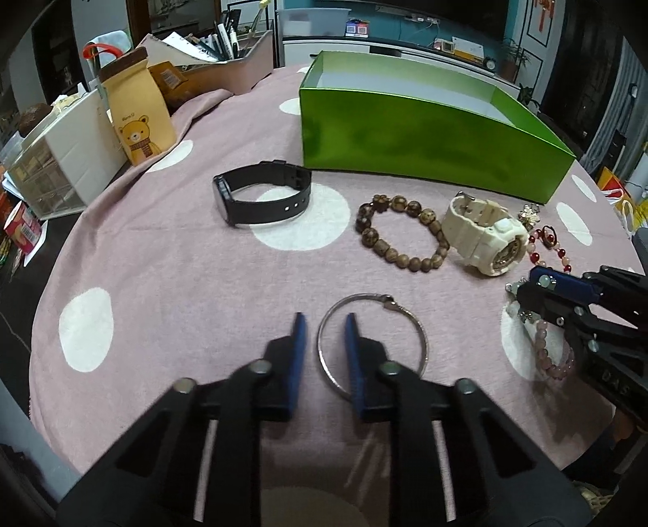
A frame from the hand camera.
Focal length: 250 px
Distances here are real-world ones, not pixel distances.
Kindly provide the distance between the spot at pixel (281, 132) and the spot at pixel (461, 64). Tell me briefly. It comes to 2.029 meters.
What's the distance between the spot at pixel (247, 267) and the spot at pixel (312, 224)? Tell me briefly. ~0.052 meters
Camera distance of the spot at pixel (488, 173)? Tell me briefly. Estimated at 0.182 meters.
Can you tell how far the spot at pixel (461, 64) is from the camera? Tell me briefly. Depth: 1.264 meters.
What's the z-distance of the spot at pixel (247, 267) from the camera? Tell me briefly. 0.149 meters, roughly.
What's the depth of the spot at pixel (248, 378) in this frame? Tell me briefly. The spot at pixel (248, 378) sits about 0.074 meters away.
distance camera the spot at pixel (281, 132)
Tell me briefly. The camera is 0.244 meters from the spot at pixel (281, 132).
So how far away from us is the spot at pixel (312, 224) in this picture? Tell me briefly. The camera is 0.169 meters from the spot at pixel (312, 224).
